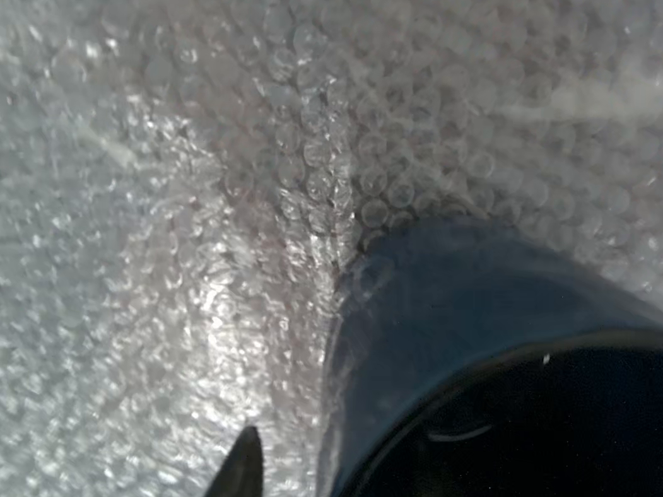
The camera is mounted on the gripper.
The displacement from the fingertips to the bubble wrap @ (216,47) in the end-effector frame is 4 centimeters left, 7 centimeters up and 8 centimeters forward.
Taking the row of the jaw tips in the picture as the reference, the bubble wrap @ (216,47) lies above it.
